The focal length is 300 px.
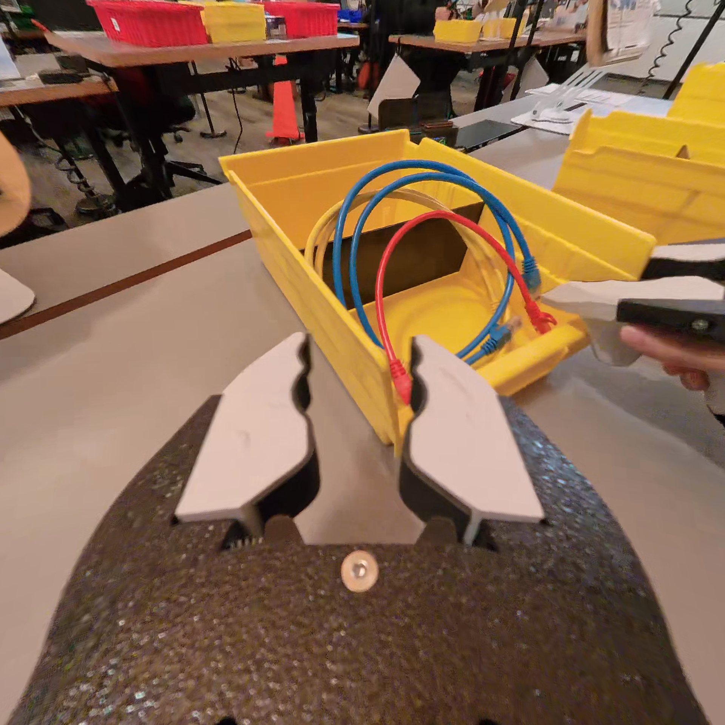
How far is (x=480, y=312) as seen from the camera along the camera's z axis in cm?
30.0

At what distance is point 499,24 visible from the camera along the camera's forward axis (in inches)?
94.32

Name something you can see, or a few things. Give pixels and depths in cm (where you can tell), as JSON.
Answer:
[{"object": "pale yellow cord", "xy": [313, 235]}, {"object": "black divider", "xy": [412, 251], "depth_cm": 28.5}, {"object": "yellow bin", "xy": [313, 164], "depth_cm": 31.9}, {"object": "orange cone", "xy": [284, 106], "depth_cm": 268.9}, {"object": "red ethernet cord", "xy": [443, 213]}]

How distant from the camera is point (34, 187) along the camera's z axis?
2.102 meters

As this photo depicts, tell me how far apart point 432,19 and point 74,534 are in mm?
3836

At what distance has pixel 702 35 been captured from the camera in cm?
238.6

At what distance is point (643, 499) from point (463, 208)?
0.855ft

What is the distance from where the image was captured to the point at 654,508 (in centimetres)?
19.0

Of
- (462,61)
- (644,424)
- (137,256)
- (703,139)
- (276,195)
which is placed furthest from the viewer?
(462,61)

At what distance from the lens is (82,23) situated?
1.565 m

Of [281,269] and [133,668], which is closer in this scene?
[133,668]

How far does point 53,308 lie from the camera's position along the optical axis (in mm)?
296

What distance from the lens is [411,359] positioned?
0.121 m

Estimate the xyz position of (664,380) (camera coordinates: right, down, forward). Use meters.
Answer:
(0.252, 0.015, 0.254)

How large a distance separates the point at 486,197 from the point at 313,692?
0.934 ft

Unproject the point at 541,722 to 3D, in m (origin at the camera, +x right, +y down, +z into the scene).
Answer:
(0.021, 0.043, 0.036)

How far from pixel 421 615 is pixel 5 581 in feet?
0.792

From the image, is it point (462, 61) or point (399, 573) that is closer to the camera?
point (399, 573)
